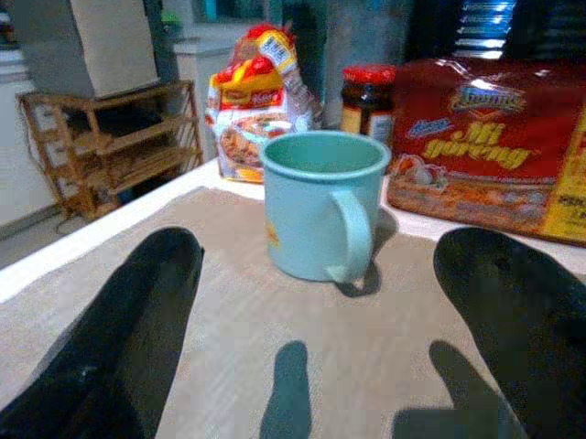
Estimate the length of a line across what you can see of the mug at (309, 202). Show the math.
Real size ≈ 7.4 cm
Endpoints: (264, 194), (378, 216)
Size in pixels = √((378 − 264)² + (216 − 194)²) = 116 px
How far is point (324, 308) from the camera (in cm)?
22.1
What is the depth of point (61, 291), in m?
0.238
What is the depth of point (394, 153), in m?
0.311
